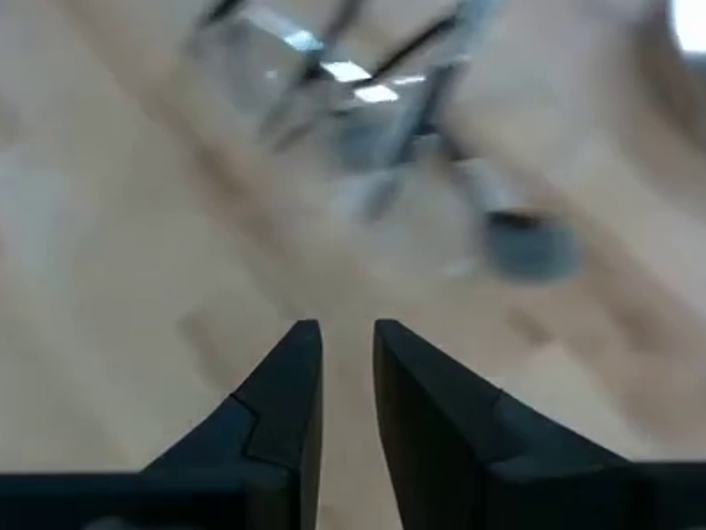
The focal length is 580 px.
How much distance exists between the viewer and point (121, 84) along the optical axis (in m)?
0.289

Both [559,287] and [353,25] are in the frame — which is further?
[353,25]

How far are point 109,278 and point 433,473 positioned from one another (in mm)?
228

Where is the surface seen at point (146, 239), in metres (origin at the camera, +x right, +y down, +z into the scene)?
(-0.100, -0.012, 0.270)

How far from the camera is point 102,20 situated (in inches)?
11.74

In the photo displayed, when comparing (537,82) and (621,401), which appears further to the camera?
(537,82)

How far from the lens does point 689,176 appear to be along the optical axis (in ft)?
0.953

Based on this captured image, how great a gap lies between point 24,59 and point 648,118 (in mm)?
324

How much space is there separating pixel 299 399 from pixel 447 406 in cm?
1.8

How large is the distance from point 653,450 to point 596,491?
250 millimetres

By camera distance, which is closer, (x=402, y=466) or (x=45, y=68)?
(x=402, y=466)

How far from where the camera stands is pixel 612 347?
0.883ft

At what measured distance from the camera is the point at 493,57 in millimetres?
302

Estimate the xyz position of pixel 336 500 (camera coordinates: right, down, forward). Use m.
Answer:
(-0.007, 0.100, 0.248)

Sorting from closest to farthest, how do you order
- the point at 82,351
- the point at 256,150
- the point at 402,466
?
the point at 402,466, the point at 82,351, the point at 256,150

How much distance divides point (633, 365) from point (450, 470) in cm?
22.8

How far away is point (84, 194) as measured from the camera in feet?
0.899

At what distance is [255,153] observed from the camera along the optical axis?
0.929ft

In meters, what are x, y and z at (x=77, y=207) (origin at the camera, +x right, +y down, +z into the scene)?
(-0.136, -0.028, 0.272)

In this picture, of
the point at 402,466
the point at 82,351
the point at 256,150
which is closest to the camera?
the point at 402,466

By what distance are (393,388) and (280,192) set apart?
19.9 cm

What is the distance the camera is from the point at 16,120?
11.12 inches

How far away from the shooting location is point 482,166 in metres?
0.287
